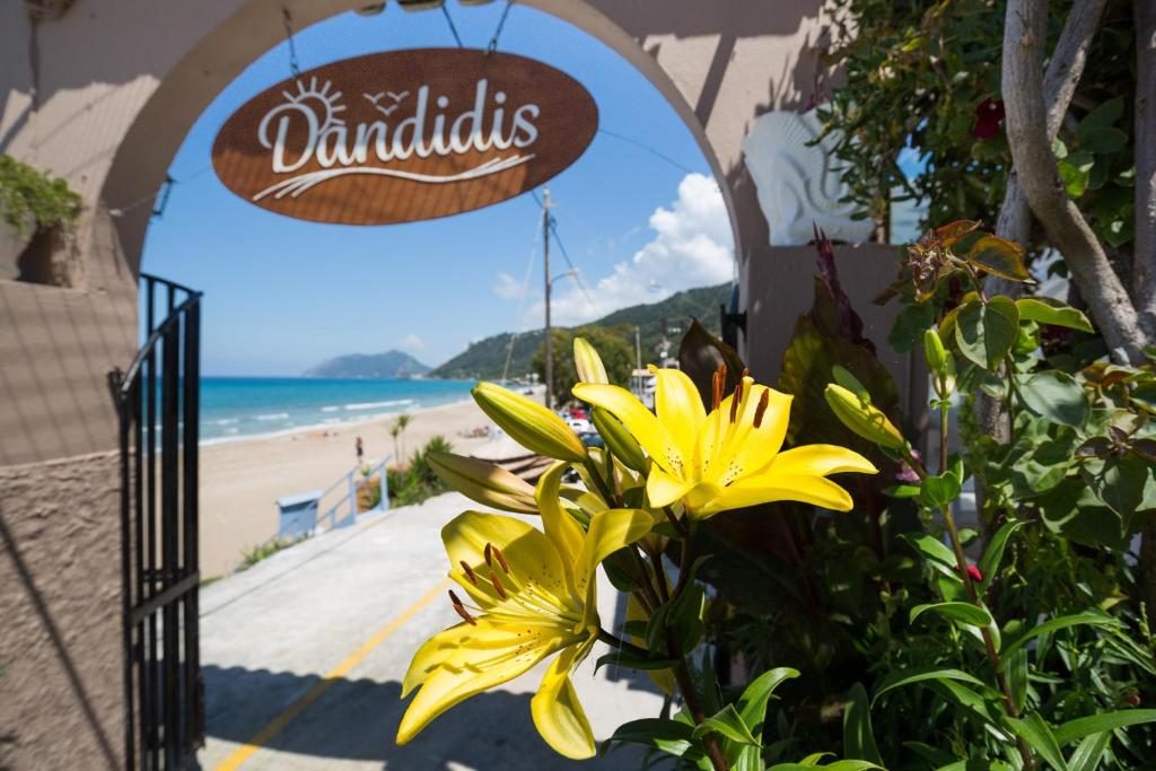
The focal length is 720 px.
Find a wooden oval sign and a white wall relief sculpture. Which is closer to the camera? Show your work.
Wooden oval sign: pixel (403, 136), depth: about 250.5 cm
White wall relief sculpture: pixel (799, 181), depth: about 220.5 cm
Depths: 220.5 < 250.5
Closer to the camera: white wall relief sculpture
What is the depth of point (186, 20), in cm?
261.1
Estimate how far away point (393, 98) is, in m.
2.513
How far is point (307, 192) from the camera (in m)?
2.546
